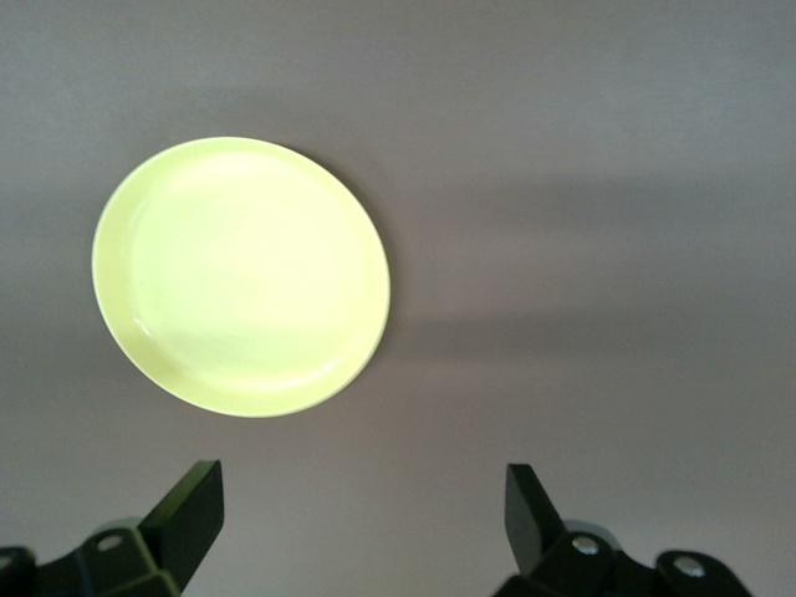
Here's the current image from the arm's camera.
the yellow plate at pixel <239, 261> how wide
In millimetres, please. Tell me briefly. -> Around 187 mm, I'd say.
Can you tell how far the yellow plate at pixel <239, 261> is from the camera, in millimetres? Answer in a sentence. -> Its depth is about 312 mm.
